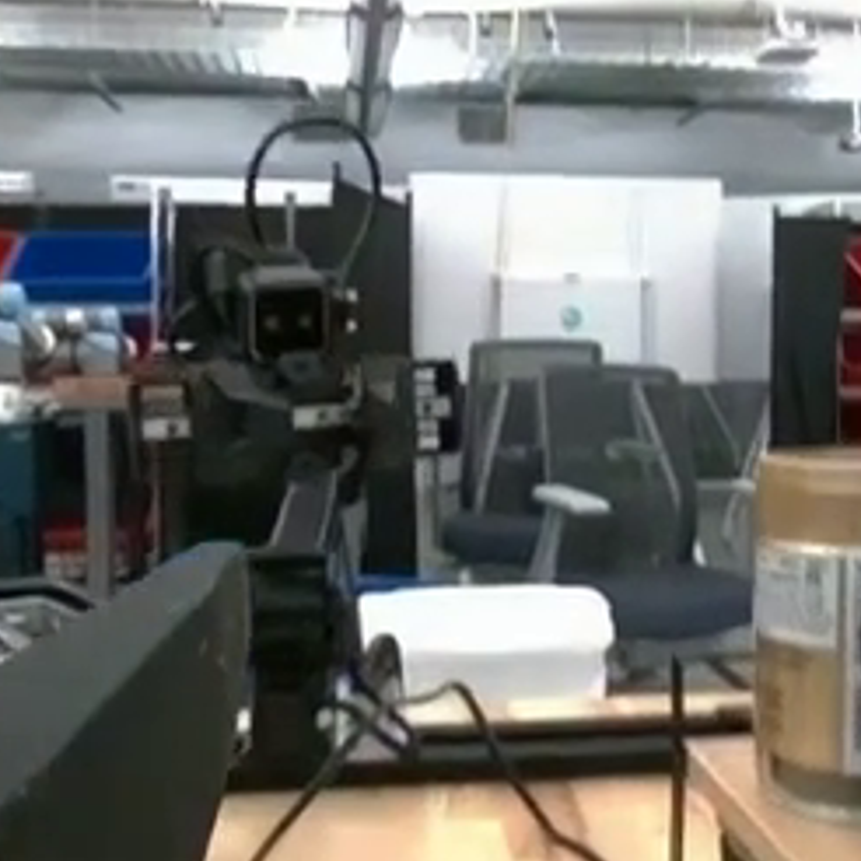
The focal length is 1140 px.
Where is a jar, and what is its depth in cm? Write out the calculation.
Location: (838, 491)
Endpoints: (841, 817), (853, 450)
Span in the image = sqrt((853 - 841)^2 + (817 - 450)^2) = 367 px
Physical span ≈ 11.2 cm
Distance = focal length * physical span / span in the image = 1140 * 11.2 / 367 = 34.8 cm
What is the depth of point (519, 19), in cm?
516.4
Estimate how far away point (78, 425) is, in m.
2.777
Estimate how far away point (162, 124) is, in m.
5.389
